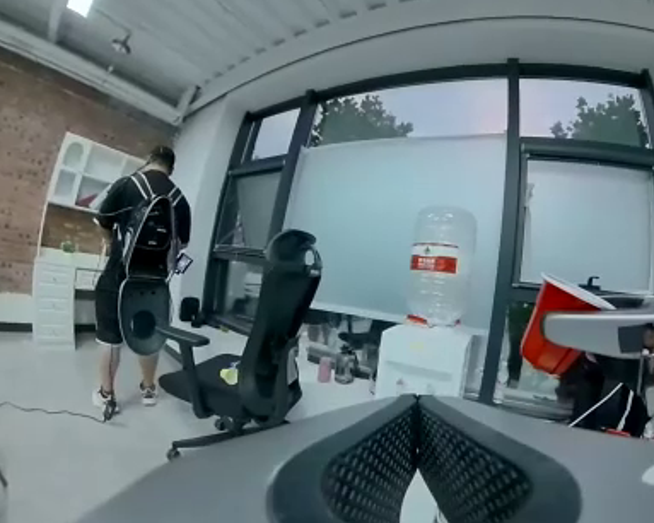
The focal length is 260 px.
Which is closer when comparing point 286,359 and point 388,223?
point 286,359

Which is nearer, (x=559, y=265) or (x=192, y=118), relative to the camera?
(x=559, y=265)

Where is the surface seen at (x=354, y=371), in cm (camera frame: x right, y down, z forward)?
(13.8, 65.6, 147.4)

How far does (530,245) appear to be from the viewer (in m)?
1.069

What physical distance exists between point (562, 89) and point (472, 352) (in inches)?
69.95

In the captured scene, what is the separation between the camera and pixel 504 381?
3.477ft

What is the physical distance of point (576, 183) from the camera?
0.934m

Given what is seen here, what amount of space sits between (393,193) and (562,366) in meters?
1.563

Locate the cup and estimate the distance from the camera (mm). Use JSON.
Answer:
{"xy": [540, 346], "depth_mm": 162}

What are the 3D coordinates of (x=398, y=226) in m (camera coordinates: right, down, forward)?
(0.434, -0.222, 1.556)

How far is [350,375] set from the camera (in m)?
1.463

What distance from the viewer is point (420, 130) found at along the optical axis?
156.4 cm

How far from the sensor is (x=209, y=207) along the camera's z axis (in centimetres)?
250.9

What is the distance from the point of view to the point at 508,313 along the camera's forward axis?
1079 mm

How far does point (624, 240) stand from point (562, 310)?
4.748 feet

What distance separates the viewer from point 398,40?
1411mm

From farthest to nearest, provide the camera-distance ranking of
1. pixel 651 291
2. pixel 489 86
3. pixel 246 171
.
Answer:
1. pixel 246 171
2. pixel 489 86
3. pixel 651 291

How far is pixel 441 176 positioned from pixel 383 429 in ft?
5.256
